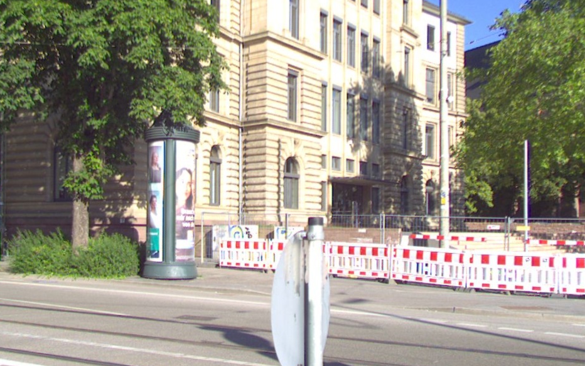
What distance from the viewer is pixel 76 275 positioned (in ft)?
59.4

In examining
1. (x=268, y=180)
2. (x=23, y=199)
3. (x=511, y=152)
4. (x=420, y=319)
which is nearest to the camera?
(x=420, y=319)

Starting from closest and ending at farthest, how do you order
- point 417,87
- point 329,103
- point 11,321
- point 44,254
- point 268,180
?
point 11,321, point 44,254, point 268,180, point 329,103, point 417,87

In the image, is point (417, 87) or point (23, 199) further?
point (417, 87)

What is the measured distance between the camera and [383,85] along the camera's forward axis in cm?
4553

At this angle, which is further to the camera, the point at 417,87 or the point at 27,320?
the point at 417,87

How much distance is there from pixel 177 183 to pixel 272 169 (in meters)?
15.4

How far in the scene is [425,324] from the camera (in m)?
10.8

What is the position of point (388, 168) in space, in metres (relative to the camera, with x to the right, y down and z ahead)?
(6.50, -0.95, 45.06)

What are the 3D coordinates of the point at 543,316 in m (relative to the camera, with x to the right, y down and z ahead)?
(4.51, 2.37, 12.07)

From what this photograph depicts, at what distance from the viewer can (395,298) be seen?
14.8m

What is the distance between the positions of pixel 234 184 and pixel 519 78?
14.1 metres

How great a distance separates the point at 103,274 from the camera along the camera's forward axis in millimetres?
17718

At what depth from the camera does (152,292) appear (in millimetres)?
15331

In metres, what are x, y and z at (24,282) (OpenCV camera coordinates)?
(-7.89, 2.84, 17.50)

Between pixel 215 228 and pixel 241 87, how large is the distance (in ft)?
33.6

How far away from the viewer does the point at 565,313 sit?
12.3 m

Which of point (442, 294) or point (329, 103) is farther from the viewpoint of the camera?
point (329, 103)

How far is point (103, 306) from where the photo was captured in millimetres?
11612

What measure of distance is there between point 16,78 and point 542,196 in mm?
72214

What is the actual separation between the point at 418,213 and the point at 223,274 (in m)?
30.4

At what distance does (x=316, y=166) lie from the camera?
121 feet

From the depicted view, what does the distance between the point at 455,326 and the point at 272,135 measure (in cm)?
2360
